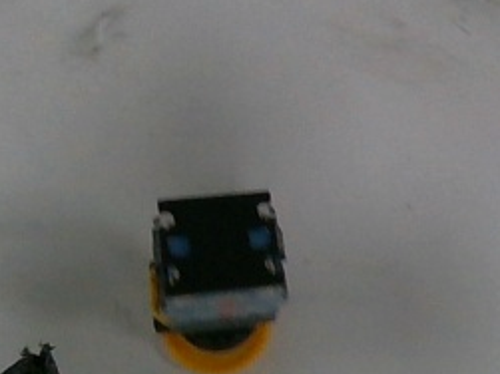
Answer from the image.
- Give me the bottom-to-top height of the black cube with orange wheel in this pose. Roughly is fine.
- ~0.08 m
